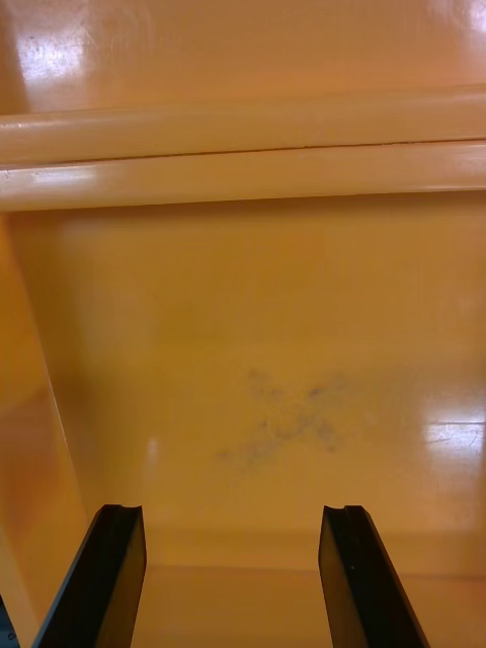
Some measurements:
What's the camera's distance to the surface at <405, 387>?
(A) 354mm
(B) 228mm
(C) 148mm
B

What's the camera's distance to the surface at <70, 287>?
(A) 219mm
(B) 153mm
A

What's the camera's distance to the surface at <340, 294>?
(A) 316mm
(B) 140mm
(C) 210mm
C

